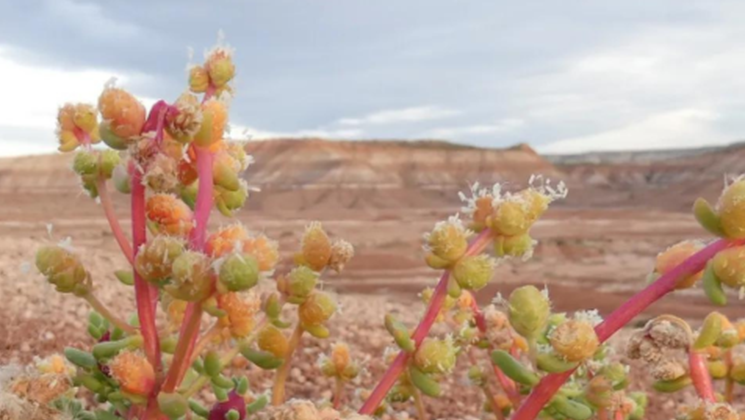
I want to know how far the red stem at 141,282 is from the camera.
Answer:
The depth is 0.117 m.
